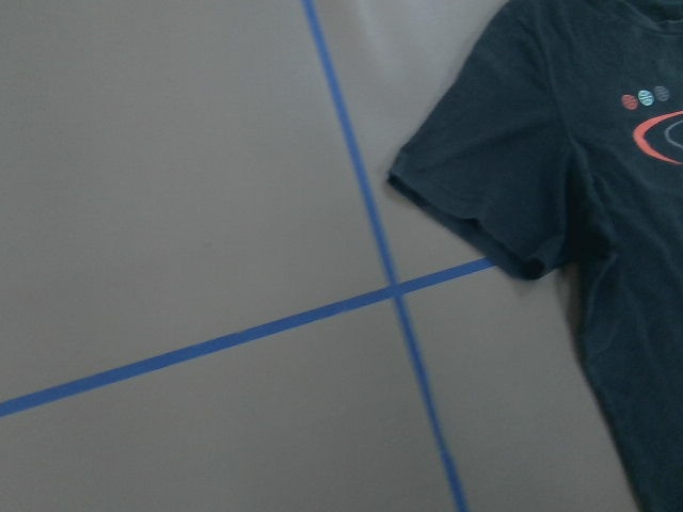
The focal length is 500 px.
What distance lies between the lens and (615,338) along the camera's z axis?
465 millimetres

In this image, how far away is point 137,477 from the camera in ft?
1.193

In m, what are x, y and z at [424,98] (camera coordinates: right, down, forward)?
(0.080, -0.156, 0.484)

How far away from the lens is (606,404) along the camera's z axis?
0.451 meters

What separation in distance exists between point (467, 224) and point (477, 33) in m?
0.211

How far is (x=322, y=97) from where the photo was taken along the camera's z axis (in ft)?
1.512

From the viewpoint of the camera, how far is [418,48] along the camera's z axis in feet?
1.625

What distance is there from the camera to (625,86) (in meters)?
0.535

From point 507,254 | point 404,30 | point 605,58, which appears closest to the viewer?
point 507,254

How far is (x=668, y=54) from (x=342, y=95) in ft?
1.280

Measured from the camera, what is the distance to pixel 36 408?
36.0 cm

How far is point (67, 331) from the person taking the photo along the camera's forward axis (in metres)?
0.375

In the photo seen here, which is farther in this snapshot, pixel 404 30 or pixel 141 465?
pixel 404 30

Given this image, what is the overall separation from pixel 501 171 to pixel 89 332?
38.6cm

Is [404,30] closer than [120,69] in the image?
No

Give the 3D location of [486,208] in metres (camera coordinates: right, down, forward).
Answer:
(0.134, -0.047, 0.463)

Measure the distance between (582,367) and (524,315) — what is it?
0.072 meters

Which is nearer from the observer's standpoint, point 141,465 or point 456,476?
point 141,465

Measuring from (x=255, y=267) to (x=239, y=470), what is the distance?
0.522ft

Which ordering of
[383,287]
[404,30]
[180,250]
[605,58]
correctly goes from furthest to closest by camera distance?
[605,58] → [404,30] → [383,287] → [180,250]

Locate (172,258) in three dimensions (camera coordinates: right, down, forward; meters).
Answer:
(-0.137, 0.000, 0.402)

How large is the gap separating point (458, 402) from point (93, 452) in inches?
11.36

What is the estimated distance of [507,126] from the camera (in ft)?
1.609
